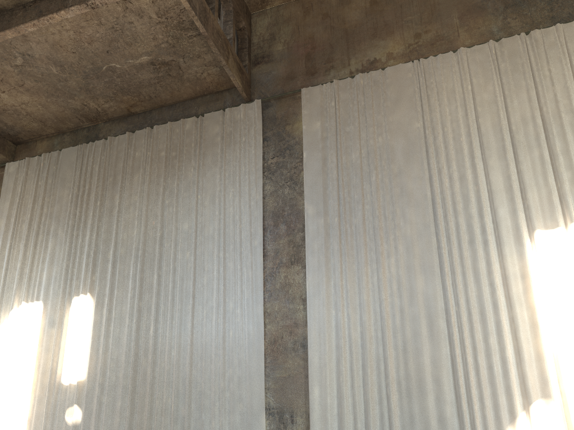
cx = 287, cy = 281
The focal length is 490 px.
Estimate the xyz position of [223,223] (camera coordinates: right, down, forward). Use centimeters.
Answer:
(-138, -128, 1076)

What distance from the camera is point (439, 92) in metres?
10.0

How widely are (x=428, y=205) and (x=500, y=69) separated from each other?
3.16 meters

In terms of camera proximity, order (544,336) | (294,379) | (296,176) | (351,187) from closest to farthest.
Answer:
1. (544,336)
2. (294,379)
3. (351,187)
4. (296,176)

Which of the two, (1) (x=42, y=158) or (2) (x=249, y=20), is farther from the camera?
(1) (x=42, y=158)

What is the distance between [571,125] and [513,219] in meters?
2.08

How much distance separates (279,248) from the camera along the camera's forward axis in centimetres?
1034

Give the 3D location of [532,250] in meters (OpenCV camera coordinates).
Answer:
(4.28, -0.54, 8.58)

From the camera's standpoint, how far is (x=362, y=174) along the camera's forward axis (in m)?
10.1

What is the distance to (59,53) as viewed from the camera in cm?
1093

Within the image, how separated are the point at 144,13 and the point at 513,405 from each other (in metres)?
10.1

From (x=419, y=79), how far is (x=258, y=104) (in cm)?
363

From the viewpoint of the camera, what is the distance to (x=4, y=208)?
13272 millimetres

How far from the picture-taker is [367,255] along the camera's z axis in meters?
9.55

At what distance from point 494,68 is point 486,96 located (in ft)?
2.20

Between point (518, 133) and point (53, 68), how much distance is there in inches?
400

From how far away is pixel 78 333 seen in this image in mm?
11175

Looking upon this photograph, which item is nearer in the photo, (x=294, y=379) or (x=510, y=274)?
(x=510, y=274)

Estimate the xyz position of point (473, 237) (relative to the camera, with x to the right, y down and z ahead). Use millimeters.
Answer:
(3376, -793, 8895)

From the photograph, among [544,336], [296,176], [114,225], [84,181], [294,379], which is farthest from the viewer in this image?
[84,181]

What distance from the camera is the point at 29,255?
1248 centimetres

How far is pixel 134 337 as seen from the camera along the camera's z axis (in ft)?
34.7

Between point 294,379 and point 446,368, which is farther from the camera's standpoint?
point 294,379
